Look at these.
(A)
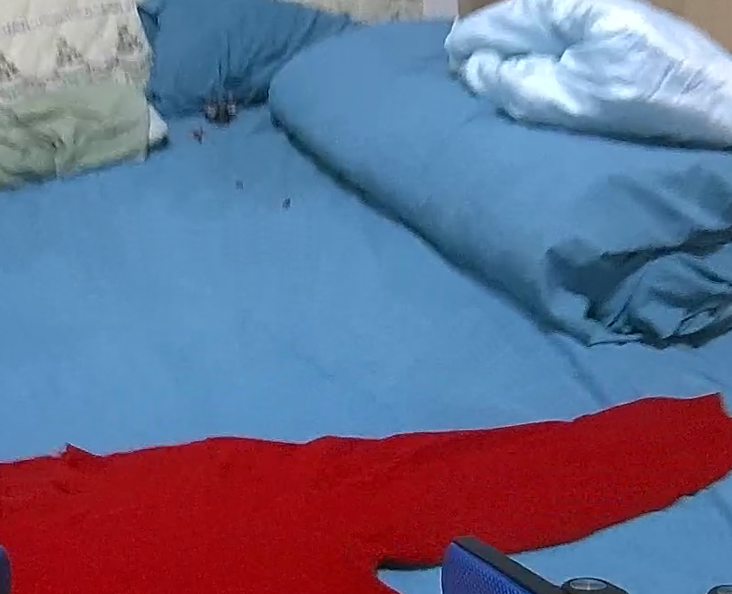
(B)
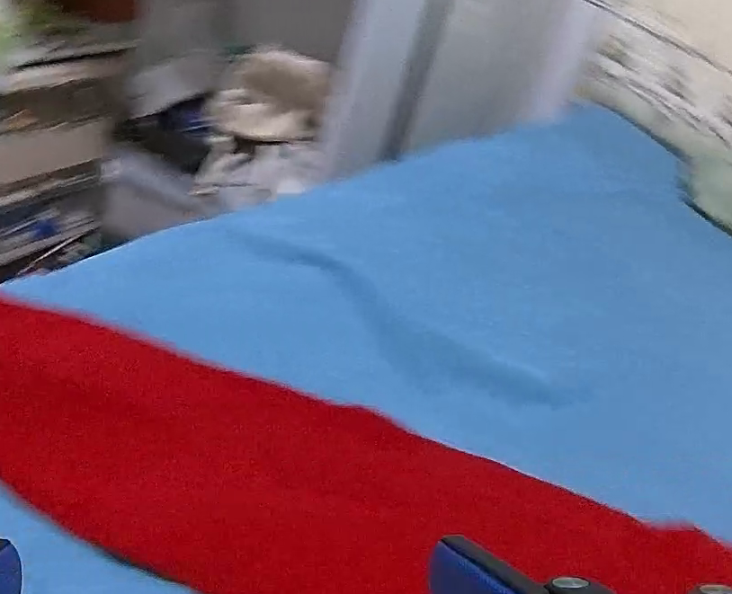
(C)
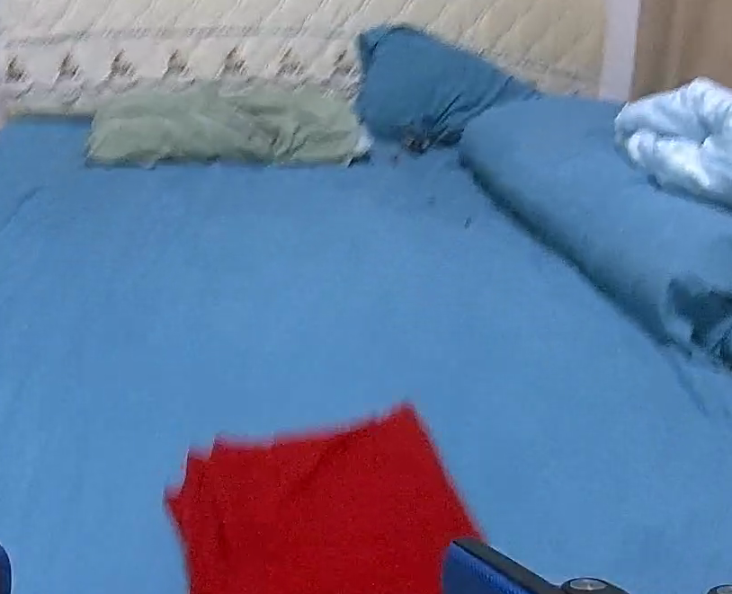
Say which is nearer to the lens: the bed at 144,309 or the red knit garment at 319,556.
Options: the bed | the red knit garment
the red knit garment
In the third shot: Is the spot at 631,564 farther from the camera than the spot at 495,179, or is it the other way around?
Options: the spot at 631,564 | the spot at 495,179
the spot at 495,179
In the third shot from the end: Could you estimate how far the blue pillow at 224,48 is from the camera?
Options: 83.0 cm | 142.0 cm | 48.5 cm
142.0 cm
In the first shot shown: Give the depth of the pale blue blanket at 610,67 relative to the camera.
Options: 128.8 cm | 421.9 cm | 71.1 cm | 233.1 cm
71.1 cm
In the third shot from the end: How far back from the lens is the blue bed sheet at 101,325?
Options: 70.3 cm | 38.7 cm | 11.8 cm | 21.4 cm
70.3 cm
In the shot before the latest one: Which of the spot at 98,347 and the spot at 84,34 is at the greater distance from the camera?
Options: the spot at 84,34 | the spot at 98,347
the spot at 84,34
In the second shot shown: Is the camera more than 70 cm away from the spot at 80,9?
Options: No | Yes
Yes
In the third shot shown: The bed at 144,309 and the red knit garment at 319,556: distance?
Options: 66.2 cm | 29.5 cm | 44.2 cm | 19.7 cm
44.2 cm
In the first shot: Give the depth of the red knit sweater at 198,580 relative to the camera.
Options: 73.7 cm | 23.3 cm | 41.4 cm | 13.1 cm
41.4 cm
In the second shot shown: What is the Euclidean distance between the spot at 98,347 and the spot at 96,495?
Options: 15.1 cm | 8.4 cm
8.4 cm
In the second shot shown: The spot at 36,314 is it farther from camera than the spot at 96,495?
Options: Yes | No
Yes
